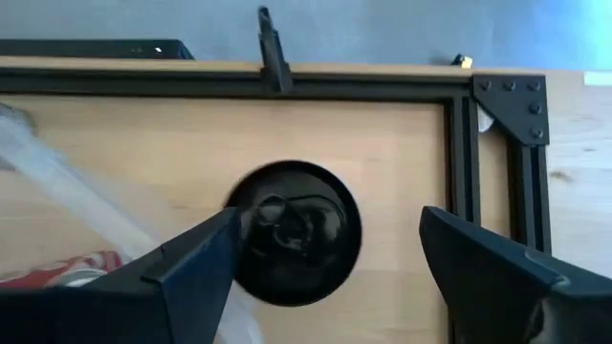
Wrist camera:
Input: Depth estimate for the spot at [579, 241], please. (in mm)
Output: 259
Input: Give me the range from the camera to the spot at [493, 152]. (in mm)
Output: 268
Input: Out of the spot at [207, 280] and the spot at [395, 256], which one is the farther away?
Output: spot at [395, 256]
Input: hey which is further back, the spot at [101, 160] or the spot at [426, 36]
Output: spot at [426, 36]
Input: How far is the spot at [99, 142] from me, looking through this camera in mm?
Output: 283
